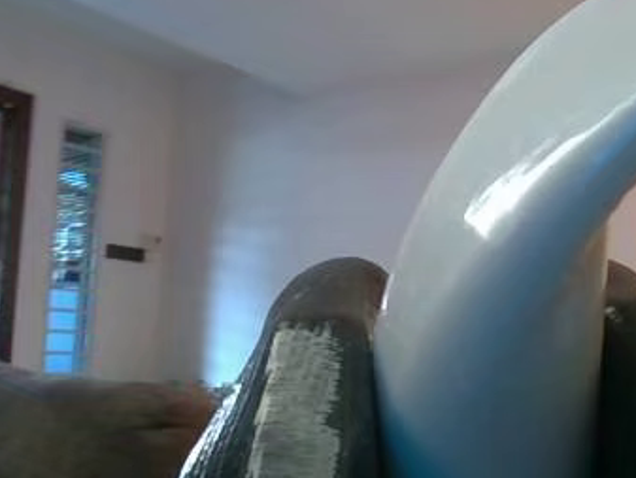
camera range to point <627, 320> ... 7 cm
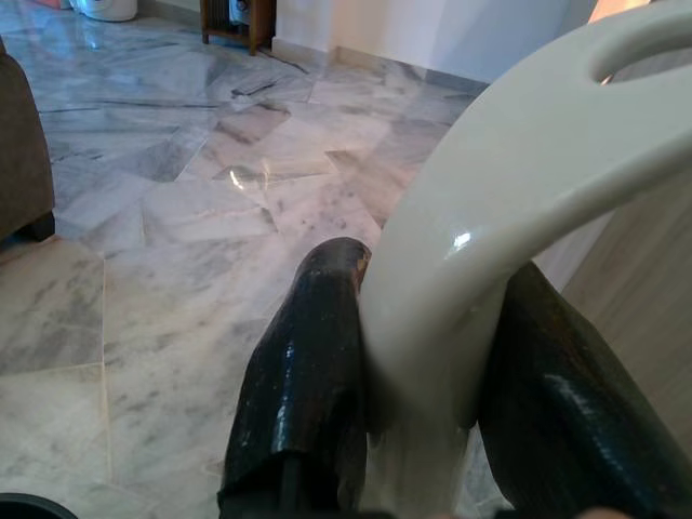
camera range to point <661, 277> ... 58 cm
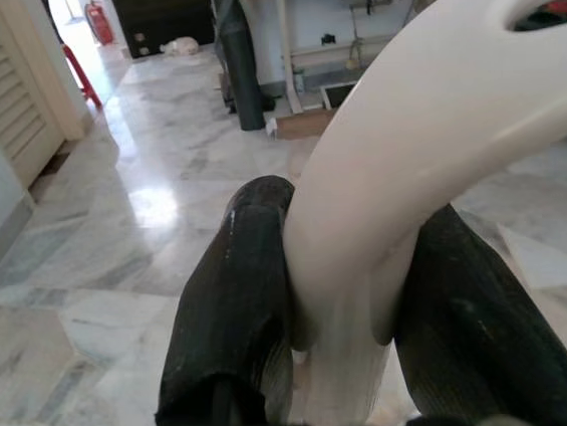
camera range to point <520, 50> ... 7 cm
